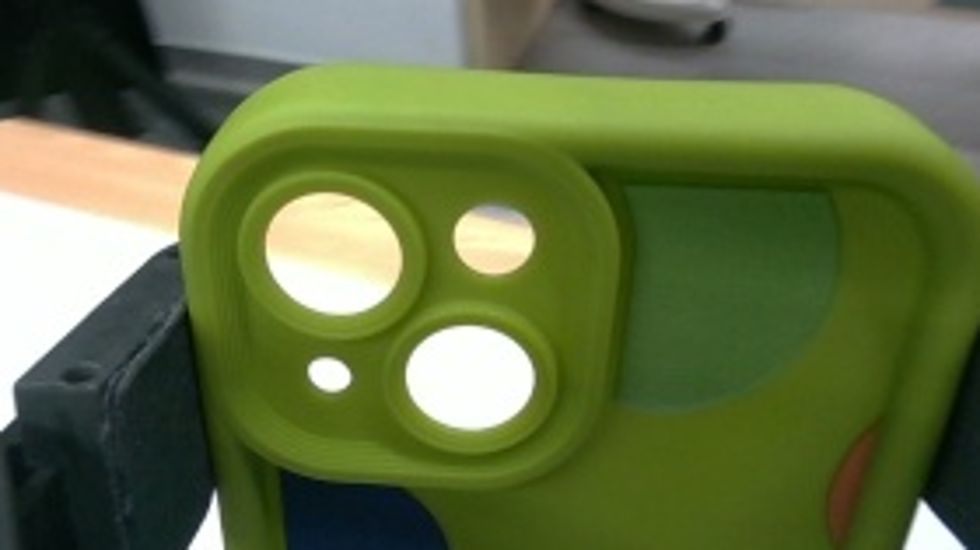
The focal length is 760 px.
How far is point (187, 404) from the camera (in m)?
0.075
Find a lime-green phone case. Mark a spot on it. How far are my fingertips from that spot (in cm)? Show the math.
Where the fingertips would meet: at (541, 265), depth ≈ 11.2 cm
Lime-green phone case: at (733, 317), depth ≈ 7.2 cm
Ahead = object depth - fingertip depth = 7.2 - 11.2 = -4.0 cm
Right of the fingertips ≈ 1.5 cm
Down from the fingertips ≈ 0.3 cm
Distance = sqrt(ahead^2 + right^2 + down^2) = sqrt((-4.0)^2 + 1.5^2 + 0.3^2) = 4.3 cm
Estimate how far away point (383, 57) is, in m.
1.644
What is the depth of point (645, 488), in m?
0.079
